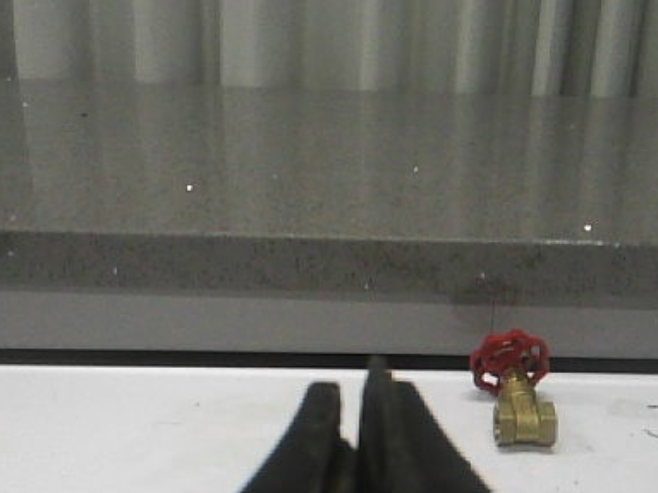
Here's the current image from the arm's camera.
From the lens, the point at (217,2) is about 102.4 cm away.
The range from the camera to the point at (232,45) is 102.7 cm.
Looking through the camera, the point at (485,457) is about 48.4 cm away.
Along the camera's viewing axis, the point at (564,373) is 58.8 cm out.
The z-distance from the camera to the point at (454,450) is 9.9 cm.
